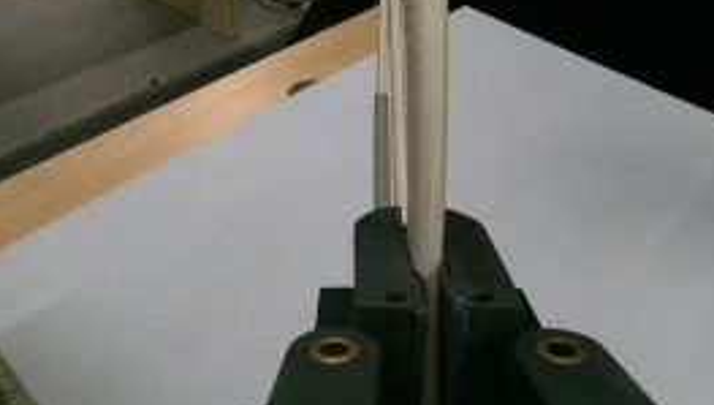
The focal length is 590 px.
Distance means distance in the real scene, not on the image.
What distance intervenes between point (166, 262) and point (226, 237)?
0.153 ft

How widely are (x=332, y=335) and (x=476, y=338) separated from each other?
0.019 metres

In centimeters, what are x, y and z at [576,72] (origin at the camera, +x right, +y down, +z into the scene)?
(23.5, -13.9, 63.5)

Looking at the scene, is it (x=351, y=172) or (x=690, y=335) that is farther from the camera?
(x=351, y=172)

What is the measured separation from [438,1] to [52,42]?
1.955m

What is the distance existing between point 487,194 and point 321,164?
0.141 metres

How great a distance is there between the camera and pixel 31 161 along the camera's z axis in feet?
4.494

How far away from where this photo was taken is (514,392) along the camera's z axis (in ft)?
0.239

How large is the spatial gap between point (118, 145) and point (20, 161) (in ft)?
3.298

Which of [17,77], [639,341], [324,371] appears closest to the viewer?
[324,371]

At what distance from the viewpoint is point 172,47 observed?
5.793 ft

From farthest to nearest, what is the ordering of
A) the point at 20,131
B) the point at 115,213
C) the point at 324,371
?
1. the point at 20,131
2. the point at 115,213
3. the point at 324,371

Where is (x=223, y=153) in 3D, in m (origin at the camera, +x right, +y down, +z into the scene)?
(-0.115, -0.042, 0.509)

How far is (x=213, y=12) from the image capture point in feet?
5.925

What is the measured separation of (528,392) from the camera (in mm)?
68

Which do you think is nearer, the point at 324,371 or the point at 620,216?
the point at 324,371

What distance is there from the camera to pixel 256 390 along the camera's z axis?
13.90 inches

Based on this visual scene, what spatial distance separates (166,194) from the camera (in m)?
0.469

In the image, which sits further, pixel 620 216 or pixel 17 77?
pixel 17 77

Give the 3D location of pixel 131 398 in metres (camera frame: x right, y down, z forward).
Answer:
(-0.134, 0.116, 0.344)

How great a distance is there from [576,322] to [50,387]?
0.339 meters

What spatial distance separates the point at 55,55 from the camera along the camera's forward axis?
67.07 inches

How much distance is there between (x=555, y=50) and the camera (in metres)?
0.664
